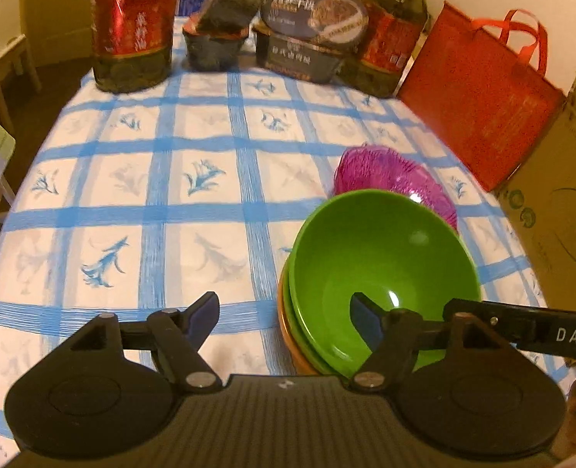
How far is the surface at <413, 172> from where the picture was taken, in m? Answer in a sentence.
The z-distance from the camera to the surface at <413, 172> is 0.386 meters.
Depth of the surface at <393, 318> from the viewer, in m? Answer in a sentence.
The picture puts the surface at <393, 318> at a depth of 0.103 meters.
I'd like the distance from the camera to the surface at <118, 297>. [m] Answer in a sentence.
The surface at <118, 297> lies at roughly 0.234 meters from the camera.
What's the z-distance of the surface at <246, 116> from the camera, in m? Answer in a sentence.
The camera depth at the surface at <246, 116> is 0.423 meters.
